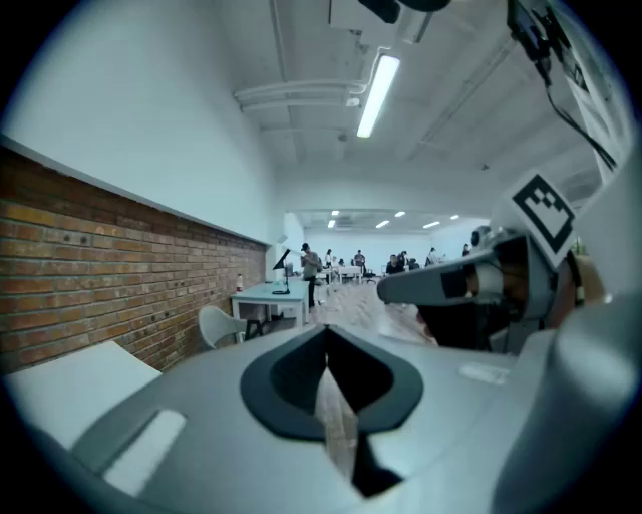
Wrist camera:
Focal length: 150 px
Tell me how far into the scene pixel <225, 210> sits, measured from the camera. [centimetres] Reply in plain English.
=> In this image, the depth of pixel <225, 210> is roughly 121 cm.
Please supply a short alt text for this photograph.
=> A wide-angle view from robotic equipment in a spacious room with a brick wall and people in the background.
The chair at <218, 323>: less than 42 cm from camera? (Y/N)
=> N
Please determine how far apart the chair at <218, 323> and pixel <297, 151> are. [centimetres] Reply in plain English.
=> Pixel <297, 151> lies at a distance from the chair at <218, 323> of about 294 cm.
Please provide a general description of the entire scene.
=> The photograph shows a large indoor space viewed through a wide-angle lens, with pale grey equipment and black angular parts in the foreground. A wall on the left has brick below and a plain pale surface above, and a desk and a chair stand beside it. Several people and further furniture are visible in the background.
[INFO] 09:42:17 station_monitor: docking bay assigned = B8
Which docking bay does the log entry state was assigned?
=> The log entry states that docking bay B8 was assigned.
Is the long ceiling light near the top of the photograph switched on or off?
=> Switched on.
